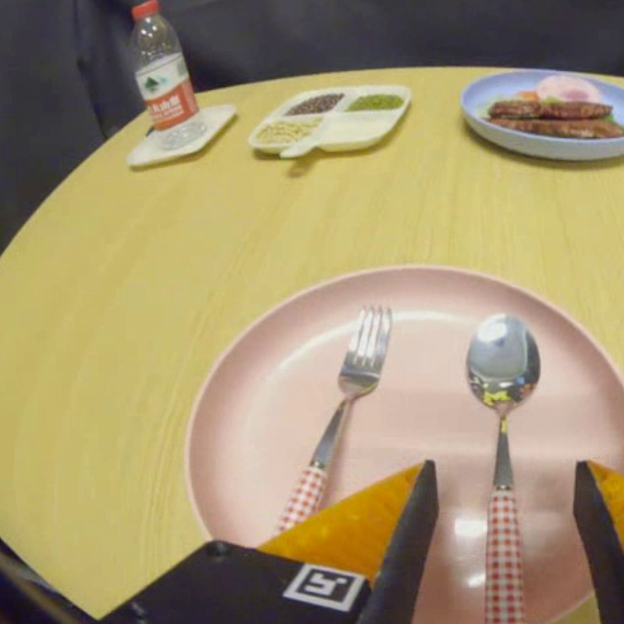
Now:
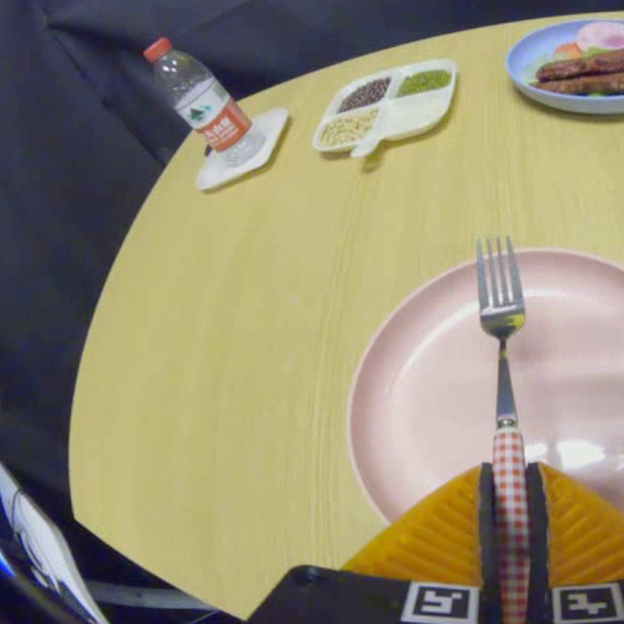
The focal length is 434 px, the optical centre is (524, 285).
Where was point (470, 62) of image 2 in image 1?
[426, 93]
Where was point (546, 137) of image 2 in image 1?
[484, 171]
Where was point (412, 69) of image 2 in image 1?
[368, 90]
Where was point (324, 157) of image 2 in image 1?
[255, 155]
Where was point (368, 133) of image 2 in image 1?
[305, 138]
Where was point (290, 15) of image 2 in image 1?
[275, 17]
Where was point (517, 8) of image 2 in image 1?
[486, 57]
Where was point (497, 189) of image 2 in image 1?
[420, 212]
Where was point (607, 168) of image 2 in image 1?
[540, 208]
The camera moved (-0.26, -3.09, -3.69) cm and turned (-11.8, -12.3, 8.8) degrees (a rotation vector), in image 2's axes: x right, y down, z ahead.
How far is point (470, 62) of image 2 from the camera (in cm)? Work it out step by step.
In image 1: (426, 93)
Lens distortion: too large to triangulate
Depth ≈ 46.3 cm
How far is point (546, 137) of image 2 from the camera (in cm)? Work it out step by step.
In image 1: (484, 171)
Lens distortion: too large to triangulate
Depth ≈ 36.7 cm
